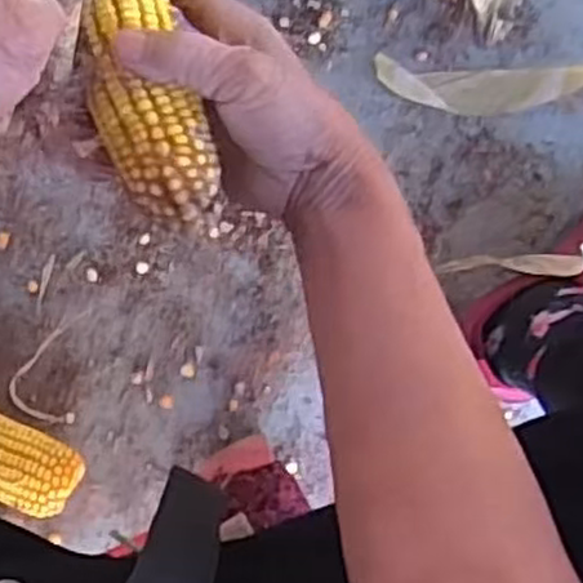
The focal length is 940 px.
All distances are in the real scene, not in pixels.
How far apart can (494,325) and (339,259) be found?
0.987 feet

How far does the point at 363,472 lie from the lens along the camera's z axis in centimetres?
36.0

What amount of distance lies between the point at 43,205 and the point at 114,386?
154 millimetres

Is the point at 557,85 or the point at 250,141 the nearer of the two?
the point at 250,141

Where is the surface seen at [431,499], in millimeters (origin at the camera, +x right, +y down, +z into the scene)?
(49, 73, 340)

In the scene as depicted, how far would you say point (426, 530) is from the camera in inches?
13.27

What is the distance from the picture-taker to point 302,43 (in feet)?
2.46

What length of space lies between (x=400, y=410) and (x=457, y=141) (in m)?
0.44

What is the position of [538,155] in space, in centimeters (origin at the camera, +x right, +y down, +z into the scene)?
(19.6, -10.9, 75.6)

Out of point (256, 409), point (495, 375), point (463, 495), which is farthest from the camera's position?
point (256, 409)

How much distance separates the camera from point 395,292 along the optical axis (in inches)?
14.79

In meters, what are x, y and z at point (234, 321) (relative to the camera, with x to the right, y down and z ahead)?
(-0.045, 0.024, 0.739)

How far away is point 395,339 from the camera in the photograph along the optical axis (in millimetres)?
367

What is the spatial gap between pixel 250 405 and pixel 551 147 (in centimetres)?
31.4

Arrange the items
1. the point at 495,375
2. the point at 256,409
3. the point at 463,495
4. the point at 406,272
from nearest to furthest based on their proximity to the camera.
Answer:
the point at 463,495, the point at 406,272, the point at 495,375, the point at 256,409

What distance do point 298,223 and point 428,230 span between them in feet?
1.17

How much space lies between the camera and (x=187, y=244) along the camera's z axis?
74.3 centimetres

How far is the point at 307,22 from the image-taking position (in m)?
0.75

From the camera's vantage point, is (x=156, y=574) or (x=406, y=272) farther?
(x=406, y=272)

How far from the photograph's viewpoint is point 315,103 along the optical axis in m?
0.40

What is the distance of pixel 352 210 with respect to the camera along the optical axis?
39.7cm

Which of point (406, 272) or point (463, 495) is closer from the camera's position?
point (463, 495)

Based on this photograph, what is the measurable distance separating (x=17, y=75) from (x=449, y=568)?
23.7 centimetres
